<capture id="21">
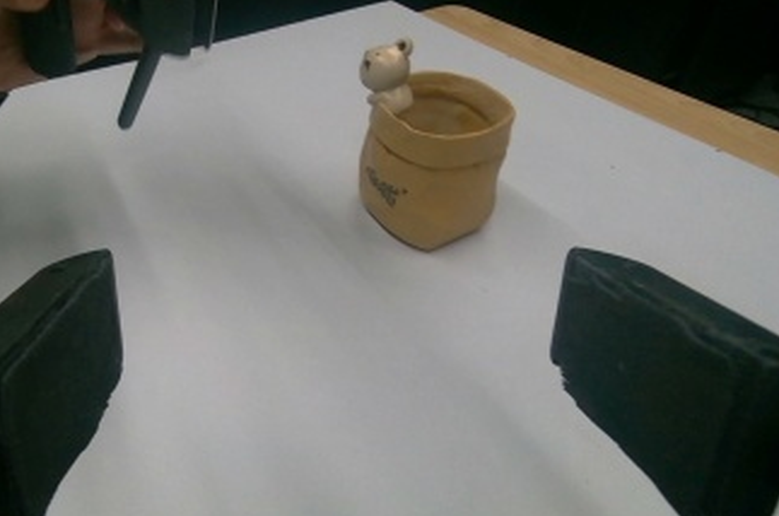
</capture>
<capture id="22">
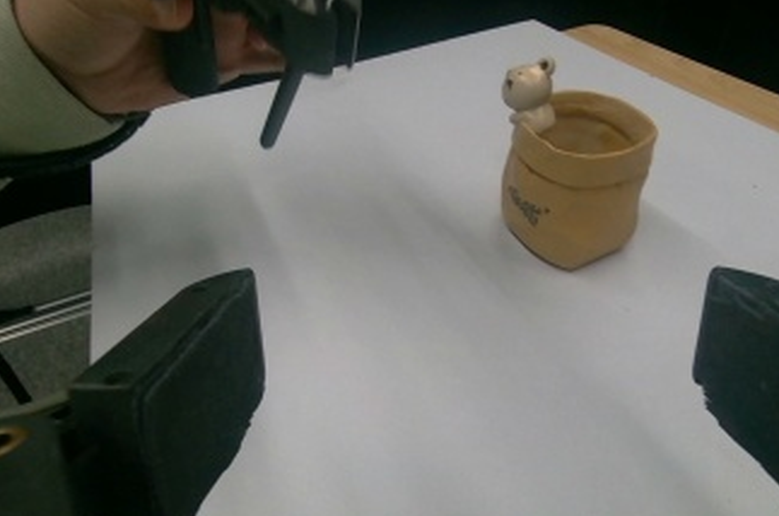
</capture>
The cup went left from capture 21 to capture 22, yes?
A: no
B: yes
A
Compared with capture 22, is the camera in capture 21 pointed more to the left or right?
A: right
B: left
A
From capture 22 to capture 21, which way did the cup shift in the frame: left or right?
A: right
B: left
B
